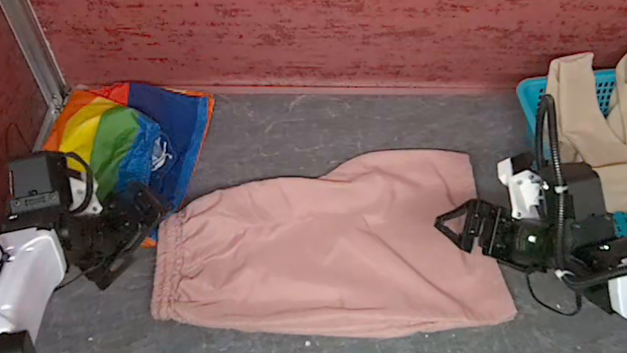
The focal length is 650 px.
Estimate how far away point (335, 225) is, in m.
1.03
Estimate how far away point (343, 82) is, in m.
1.28
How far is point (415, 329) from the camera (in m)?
0.93
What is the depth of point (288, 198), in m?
1.05
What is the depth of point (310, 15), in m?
1.15
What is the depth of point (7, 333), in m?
0.47
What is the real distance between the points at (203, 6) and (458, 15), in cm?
44.3
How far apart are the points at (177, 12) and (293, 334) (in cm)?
58.5
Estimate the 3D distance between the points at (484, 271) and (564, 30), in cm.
48.1
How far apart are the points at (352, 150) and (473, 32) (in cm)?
30.5
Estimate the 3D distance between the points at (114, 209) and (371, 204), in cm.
41.7
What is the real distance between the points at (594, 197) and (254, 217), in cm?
51.6
